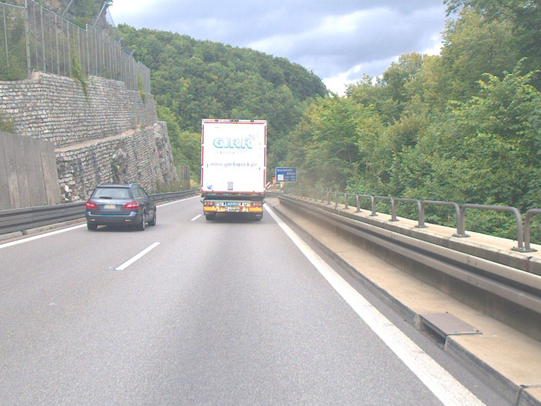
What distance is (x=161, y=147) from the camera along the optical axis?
7174cm

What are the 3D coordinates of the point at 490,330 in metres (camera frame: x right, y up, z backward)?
(2.14, -1.18, -7.18)

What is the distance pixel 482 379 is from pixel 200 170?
21812 mm

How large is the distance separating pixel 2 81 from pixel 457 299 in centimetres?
2401

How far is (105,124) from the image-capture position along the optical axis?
45076mm

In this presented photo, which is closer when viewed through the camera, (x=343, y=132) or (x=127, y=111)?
(x=343, y=132)

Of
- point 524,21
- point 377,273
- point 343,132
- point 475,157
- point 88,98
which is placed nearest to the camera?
point 377,273

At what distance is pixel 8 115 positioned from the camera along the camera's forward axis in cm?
2815

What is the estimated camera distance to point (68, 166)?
31.0 meters

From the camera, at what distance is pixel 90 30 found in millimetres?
45130

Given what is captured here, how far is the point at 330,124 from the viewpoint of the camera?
57.8 metres

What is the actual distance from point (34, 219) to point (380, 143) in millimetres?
18122

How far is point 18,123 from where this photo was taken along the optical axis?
28.6 meters

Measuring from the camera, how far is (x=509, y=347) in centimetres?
636

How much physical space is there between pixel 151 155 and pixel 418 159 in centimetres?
3680

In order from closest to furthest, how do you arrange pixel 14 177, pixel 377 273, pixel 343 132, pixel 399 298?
pixel 399 298 → pixel 377 273 → pixel 14 177 → pixel 343 132

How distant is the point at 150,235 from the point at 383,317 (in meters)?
13.6

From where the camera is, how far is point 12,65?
29876 mm

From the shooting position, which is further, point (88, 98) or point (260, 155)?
point (88, 98)

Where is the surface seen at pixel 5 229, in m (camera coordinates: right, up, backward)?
(-7.39, -0.71, -19.73)

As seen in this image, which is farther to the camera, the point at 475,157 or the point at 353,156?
the point at 353,156

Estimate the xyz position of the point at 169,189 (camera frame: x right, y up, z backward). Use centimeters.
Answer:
(-930, 115, -6577)

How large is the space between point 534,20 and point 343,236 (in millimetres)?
23707
